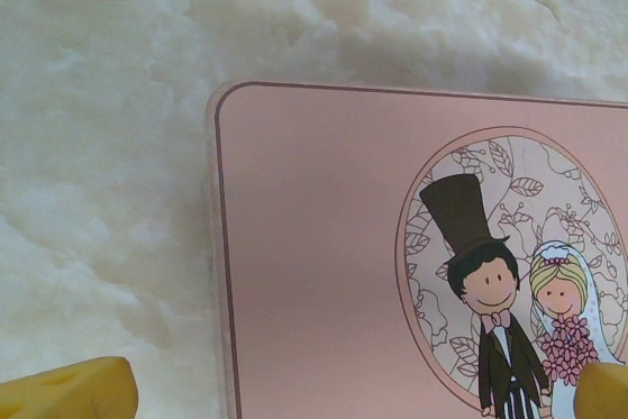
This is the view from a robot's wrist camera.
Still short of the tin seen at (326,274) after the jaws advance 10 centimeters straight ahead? No.
